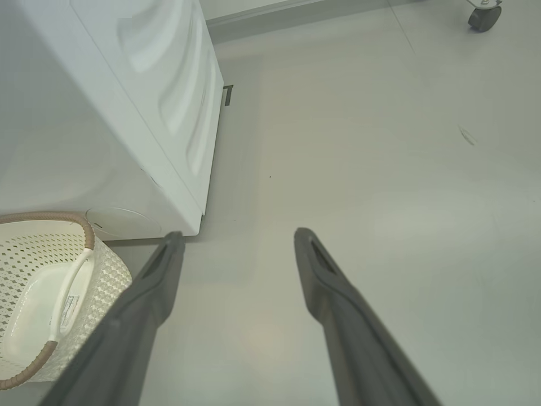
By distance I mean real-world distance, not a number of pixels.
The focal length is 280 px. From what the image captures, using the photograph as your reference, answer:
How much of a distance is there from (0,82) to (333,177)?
1.546 feet

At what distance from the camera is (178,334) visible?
1.326 ft

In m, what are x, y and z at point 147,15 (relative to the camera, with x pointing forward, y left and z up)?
(0.334, 0.157, 0.242)

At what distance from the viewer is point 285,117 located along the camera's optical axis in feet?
2.051

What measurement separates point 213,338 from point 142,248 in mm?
215

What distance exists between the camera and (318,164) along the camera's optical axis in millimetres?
541

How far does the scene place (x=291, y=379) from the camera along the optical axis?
35.7 centimetres

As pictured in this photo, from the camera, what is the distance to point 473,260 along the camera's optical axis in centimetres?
41.2

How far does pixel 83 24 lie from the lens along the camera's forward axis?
224 mm

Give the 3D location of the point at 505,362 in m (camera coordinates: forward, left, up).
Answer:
(0.342, -0.279, -0.190)

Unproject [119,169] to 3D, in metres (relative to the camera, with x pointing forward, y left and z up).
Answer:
(0.309, 0.178, 0.040)

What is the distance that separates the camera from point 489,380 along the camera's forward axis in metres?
0.335

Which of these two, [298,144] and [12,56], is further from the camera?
[298,144]

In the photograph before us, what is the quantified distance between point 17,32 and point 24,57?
2.0cm

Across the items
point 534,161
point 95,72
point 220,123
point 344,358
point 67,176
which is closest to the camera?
point 344,358

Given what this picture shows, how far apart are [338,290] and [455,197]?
475 mm

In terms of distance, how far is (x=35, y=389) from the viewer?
1.267 feet

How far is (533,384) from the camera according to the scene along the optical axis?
1.069 feet

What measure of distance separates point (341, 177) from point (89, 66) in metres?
0.417

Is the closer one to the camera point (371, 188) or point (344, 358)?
point (344, 358)

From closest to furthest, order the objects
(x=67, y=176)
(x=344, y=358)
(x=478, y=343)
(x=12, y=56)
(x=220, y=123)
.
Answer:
1. (x=344, y=358)
2. (x=12, y=56)
3. (x=67, y=176)
4. (x=478, y=343)
5. (x=220, y=123)

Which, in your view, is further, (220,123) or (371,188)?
(220,123)

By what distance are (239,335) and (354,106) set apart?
0.504 metres
